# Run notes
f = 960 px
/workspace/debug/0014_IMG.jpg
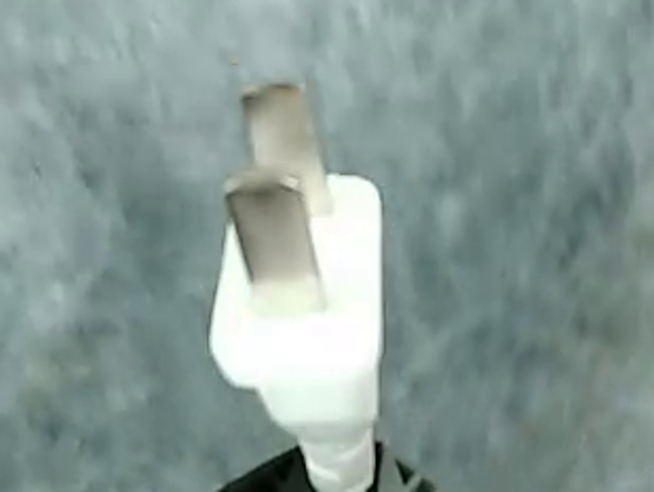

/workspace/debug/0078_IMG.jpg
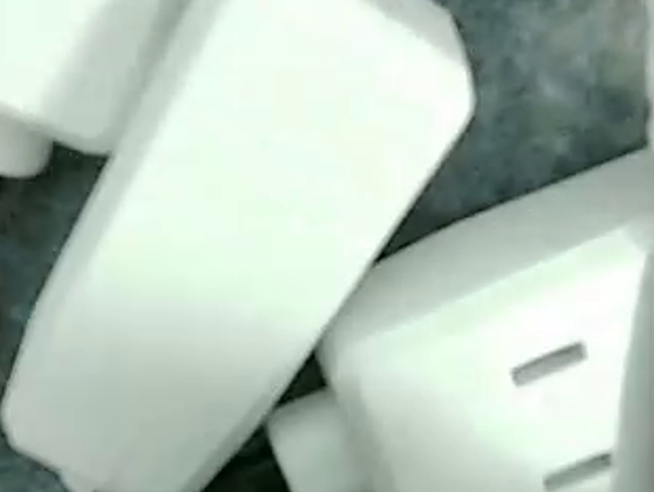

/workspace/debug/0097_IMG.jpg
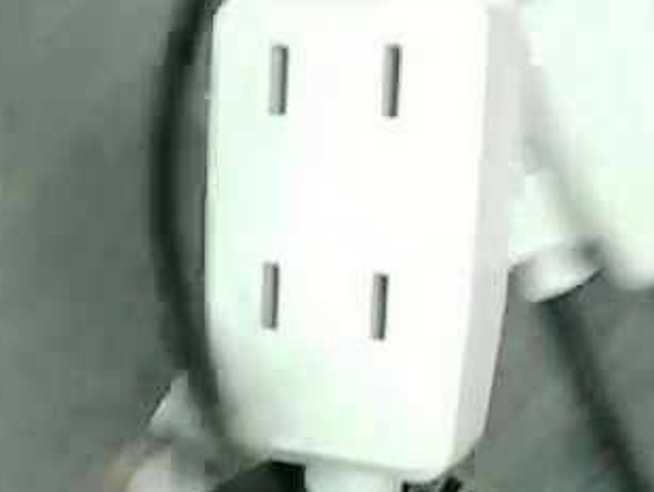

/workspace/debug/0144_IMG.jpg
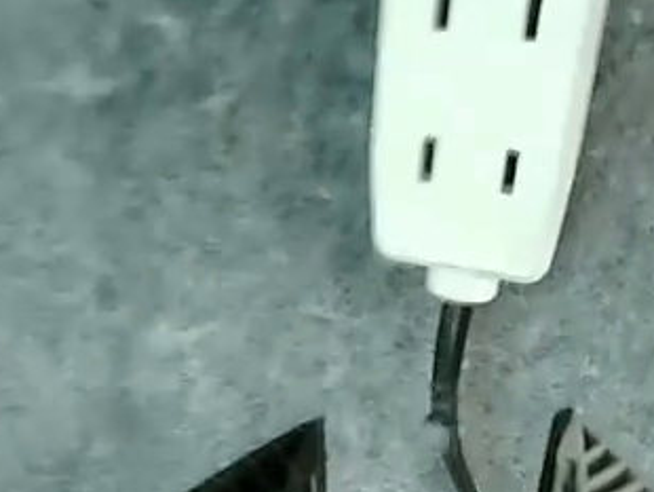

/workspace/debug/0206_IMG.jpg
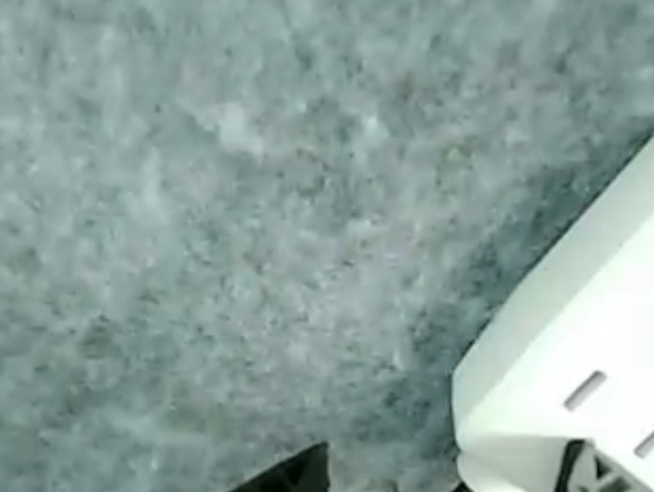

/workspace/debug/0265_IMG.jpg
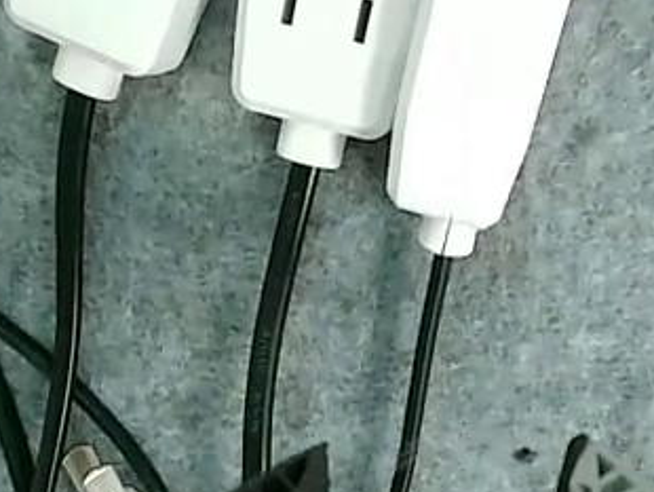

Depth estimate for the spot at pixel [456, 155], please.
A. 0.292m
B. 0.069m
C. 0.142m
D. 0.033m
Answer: C
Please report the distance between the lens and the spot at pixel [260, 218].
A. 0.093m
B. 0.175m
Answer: B
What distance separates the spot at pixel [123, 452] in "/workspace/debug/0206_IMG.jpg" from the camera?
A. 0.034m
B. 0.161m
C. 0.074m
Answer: B
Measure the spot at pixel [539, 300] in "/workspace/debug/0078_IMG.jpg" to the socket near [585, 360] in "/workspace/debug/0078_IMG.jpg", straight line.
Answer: 0.009m
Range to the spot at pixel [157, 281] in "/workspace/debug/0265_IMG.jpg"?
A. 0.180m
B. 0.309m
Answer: A
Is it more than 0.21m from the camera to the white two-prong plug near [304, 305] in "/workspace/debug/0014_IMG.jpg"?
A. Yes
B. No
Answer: B
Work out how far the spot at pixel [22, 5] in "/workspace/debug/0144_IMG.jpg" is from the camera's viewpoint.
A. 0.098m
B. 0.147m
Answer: B
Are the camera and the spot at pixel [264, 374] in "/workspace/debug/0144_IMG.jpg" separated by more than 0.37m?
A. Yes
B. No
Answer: B
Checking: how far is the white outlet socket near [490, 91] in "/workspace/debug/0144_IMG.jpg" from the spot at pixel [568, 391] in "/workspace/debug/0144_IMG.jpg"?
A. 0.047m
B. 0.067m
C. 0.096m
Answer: B
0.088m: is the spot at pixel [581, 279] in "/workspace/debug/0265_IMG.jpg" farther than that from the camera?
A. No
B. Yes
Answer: B
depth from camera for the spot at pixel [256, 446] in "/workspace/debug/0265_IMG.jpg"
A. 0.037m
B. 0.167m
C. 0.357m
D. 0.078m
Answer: B
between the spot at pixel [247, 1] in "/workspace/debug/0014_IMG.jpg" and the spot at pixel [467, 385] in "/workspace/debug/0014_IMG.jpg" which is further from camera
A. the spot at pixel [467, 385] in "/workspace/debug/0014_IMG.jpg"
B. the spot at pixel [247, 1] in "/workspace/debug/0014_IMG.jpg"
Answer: A
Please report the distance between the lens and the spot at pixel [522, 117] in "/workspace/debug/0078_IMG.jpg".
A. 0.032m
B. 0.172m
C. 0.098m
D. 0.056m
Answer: C
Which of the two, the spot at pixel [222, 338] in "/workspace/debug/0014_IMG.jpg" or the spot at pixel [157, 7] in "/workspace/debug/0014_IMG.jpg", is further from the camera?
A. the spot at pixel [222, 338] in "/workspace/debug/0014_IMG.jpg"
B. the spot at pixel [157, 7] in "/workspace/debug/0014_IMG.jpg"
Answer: B
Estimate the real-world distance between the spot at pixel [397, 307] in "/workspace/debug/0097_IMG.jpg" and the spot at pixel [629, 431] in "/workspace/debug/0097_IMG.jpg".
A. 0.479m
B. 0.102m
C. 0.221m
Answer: B
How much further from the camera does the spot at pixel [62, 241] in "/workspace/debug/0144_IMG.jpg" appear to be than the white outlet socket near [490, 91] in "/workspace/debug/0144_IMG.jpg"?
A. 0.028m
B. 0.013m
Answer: A
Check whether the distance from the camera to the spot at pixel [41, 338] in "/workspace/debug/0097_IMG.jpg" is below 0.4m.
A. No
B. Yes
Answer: B
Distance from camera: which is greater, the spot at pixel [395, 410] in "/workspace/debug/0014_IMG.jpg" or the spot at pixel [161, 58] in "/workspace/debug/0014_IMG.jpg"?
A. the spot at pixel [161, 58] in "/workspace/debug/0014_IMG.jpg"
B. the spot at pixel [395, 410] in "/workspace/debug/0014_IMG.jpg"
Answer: B
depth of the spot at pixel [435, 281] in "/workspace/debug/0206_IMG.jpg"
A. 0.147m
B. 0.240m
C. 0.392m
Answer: A
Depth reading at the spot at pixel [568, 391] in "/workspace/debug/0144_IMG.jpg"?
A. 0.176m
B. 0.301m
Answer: A
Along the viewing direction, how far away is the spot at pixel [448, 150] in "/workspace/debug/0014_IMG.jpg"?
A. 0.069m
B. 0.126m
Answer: B
